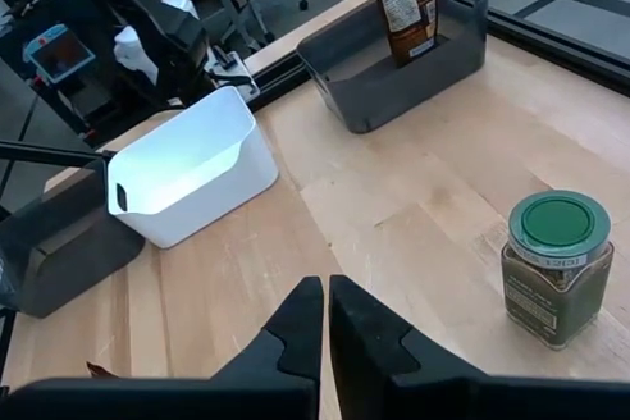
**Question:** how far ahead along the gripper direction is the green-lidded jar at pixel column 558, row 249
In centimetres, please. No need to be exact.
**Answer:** 9

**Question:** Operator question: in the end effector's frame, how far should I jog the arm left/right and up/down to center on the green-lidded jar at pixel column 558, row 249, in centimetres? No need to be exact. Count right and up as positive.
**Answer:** [+13, -3]

